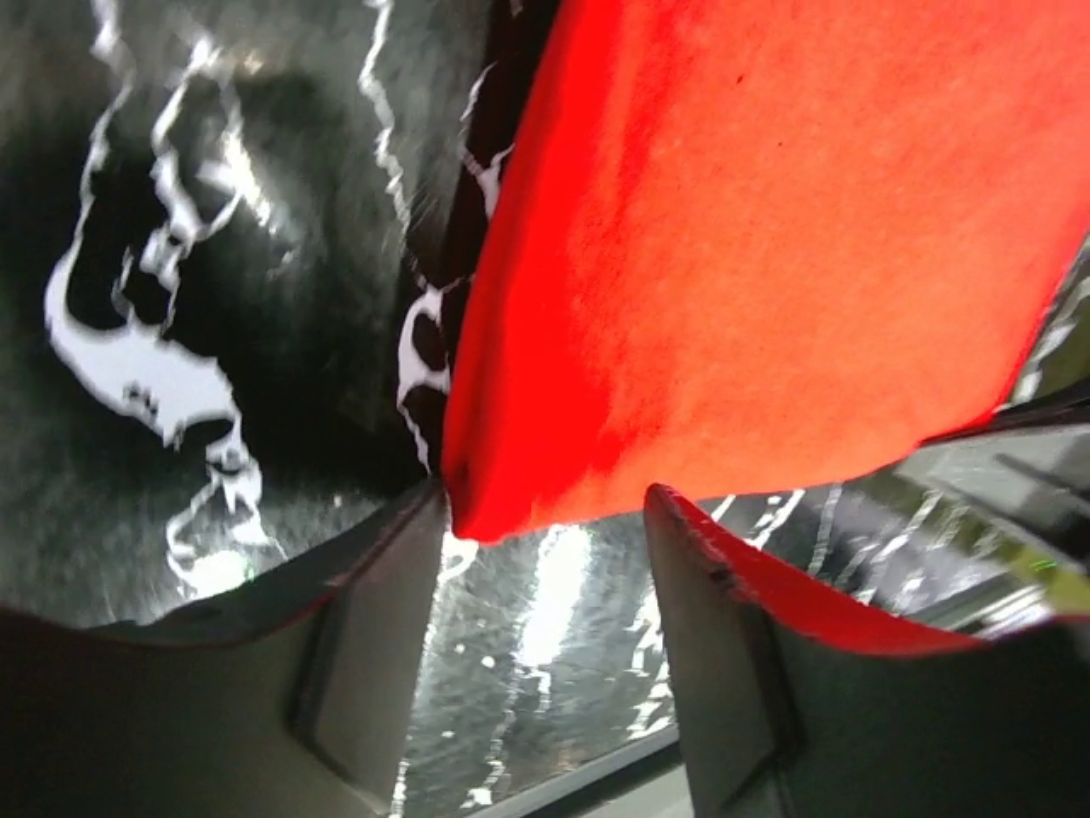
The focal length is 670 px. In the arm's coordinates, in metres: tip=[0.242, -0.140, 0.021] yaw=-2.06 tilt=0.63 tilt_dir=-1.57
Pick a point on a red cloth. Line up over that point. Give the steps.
Red cloth: at (789, 225)
Going straight down, the gripper lands at: (533, 495)
Gap right in the image ≈ 0.068 m
Gap up in the image ≈ 0.052 m
Image right, in the arm's axes = (cos(yaw), sin(yaw)) = (cos(-2.06), sin(-2.06)) = (-0.470, -0.883)
Image up, in the arm's axes = (-sin(yaw), cos(yaw)) = (0.883, -0.470)
Move = gap right × image right + gap up × image up = 0.068 × (-0.470, -0.883) + 0.052 × (0.883, -0.470) = (0.014, -0.084) m
Target = tip + move = (0.242, -0.140) + (0.014, -0.084) = (0.256, -0.224) m
Length of the move = √(0.014² + (-0.084)²) = 0.085 m
Lined up before the move (within 0.02 m)? 0.085 ≥ 0.02, so no
